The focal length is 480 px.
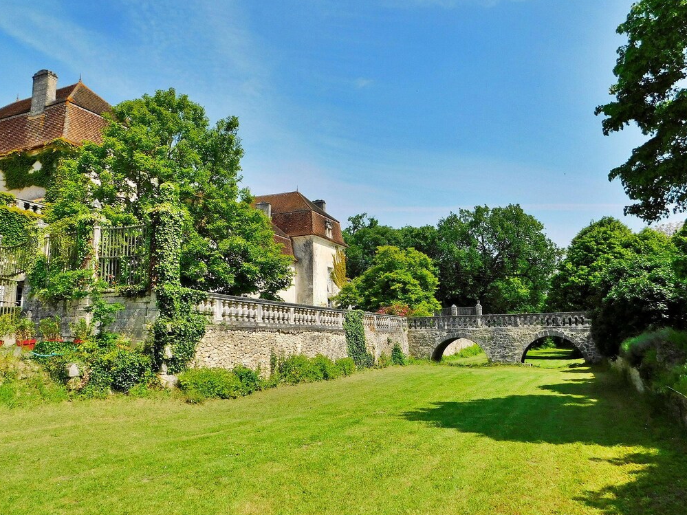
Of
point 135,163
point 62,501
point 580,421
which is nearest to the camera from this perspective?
point 62,501

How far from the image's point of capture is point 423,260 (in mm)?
39158

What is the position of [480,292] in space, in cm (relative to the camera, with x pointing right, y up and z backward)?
(1394, -357, -4884)

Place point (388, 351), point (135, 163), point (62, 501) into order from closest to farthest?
point (62, 501), point (135, 163), point (388, 351)

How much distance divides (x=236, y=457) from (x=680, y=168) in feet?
28.0

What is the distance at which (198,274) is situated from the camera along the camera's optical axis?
63.5ft

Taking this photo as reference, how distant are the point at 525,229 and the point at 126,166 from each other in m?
40.3

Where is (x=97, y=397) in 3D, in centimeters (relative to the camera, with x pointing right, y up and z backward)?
(-509, -289, -1001)

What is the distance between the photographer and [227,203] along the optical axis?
2048 cm

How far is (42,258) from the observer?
12.6 metres

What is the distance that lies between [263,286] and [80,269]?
11.5 m

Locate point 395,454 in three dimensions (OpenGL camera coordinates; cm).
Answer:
(72, -272, -665)

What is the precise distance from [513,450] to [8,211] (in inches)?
790

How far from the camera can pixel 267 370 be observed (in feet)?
47.0

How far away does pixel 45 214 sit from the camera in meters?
19.9

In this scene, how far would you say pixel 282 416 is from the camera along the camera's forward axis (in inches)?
378

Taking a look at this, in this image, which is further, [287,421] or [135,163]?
[135,163]

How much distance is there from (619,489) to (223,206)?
17659 millimetres

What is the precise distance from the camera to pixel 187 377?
1136cm

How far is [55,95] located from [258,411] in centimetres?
2218

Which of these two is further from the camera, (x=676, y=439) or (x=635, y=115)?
(x=635, y=115)

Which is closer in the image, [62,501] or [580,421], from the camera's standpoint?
[62,501]

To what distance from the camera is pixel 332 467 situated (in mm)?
6064
